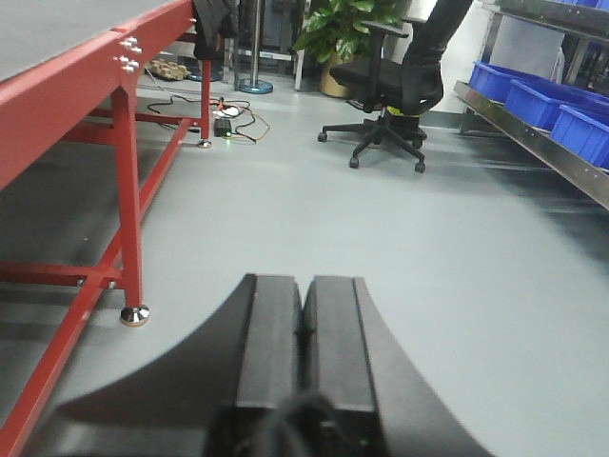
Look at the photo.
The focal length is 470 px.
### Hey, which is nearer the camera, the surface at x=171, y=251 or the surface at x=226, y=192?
The surface at x=171, y=251.

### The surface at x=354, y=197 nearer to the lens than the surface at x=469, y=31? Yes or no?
Yes.

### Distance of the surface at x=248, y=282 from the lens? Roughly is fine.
Around 0.1 m.

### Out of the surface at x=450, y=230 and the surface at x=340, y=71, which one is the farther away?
The surface at x=340, y=71.

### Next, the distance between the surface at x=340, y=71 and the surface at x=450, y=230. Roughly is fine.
Around 1.0 m.

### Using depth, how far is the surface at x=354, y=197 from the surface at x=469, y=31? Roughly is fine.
Around 1.5 m.

